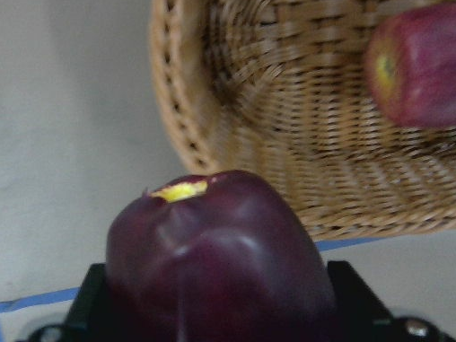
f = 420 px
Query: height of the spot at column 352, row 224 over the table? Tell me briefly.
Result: Its height is 71 millimetres.
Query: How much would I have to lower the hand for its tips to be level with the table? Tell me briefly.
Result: The drop is 152 millimetres.
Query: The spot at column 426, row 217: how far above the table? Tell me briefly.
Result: It's 69 millimetres up.
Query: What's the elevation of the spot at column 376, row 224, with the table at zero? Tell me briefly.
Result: It's 70 millimetres up.
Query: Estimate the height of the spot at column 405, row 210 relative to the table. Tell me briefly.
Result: It's 62 millimetres up.
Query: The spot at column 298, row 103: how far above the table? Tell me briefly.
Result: It's 0 millimetres up.
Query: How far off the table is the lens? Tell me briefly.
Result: The camera is at 290 millimetres.
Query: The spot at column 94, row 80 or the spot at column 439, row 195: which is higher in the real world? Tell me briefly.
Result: The spot at column 439, row 195 is higher.
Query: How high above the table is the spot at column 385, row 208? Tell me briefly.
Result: It's 59 millimetres up.
